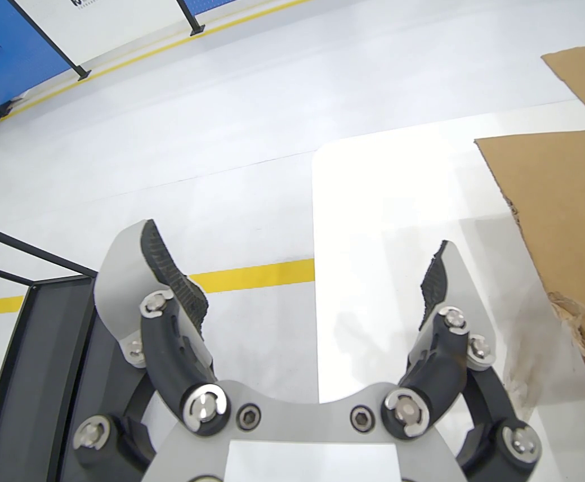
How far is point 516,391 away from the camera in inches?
10.42

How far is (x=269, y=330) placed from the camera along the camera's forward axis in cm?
103.8

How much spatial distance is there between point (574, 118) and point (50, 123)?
10.967 feet

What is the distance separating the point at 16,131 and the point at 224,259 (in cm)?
291.4

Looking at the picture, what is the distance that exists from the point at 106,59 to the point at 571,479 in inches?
143.88

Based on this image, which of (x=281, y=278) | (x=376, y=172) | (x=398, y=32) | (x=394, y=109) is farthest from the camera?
(x=398, y=32)

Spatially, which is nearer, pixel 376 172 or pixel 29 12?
pixel 376 172

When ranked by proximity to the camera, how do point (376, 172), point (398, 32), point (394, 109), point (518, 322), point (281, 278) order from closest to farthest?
1. point (518, 322)
2. point (376, 172)
3. point (281, 278)
4. point (394, 109)
5. point (398, 32)

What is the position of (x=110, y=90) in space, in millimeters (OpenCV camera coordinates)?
(-1572, -1298, 2241)

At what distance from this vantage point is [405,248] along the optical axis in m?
0.367

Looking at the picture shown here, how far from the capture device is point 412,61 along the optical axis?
144.3 centimetres

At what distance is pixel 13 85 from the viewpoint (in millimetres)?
2522

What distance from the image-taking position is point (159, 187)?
1534mm

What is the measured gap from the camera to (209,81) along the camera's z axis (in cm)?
187.5

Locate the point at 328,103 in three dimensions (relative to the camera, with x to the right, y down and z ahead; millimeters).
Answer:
(202, -771, 1471)

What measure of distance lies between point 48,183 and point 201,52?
151.9 centimetres

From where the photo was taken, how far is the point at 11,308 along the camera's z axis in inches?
55.39

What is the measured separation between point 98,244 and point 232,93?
123.2cm

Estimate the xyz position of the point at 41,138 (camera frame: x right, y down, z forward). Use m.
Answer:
(-2.161, -0.881, 2.217)

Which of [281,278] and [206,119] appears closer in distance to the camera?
[281,278]

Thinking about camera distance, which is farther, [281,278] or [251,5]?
[251,5]

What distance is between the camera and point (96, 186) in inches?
66.73

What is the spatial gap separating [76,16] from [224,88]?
5.545 ft
